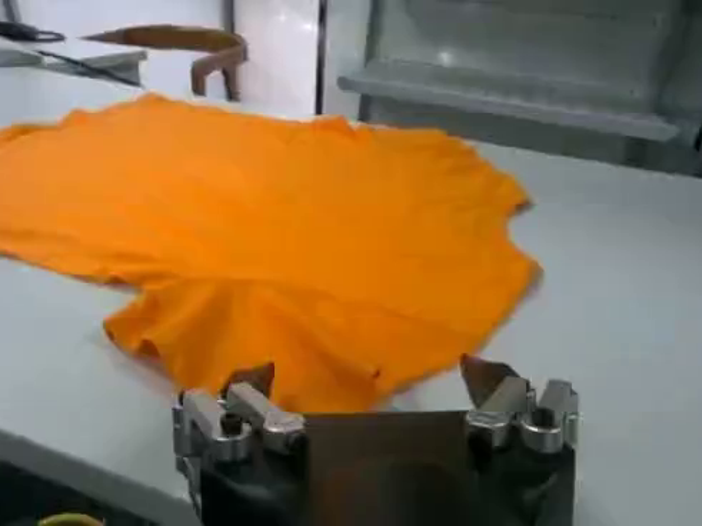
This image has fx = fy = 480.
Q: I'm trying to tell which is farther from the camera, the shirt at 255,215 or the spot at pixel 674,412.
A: shirt at 255,215
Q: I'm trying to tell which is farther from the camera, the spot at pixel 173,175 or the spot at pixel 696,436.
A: spot at pixel 173,175
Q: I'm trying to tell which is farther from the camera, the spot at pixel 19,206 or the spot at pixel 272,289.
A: spot at pixel 19,206
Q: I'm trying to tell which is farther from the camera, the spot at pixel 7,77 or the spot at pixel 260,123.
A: spot at pixel 7,77
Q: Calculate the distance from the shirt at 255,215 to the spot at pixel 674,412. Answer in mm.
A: 320
